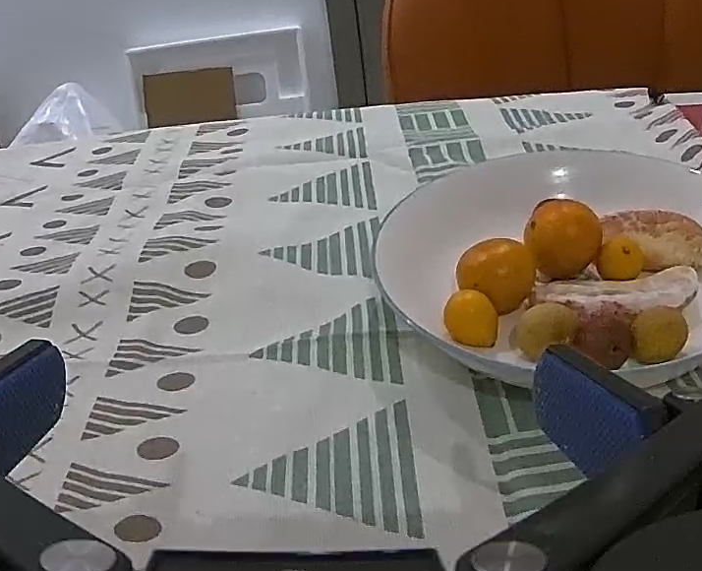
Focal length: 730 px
Q: Can the camera see the patterned tablecloth right now? Write 1 for yes and 0 for no.
A: 1
Q: Estimate depth: the point at (x=184, y=148). Answer in inches. Answer in a sentence.
A: That's 23.9 inches.
Q: How far does the point at (x=148, y=229) lie from the point of view of this shot, in inches? Tell me briefly.
A: Looks like 18.5 inches.
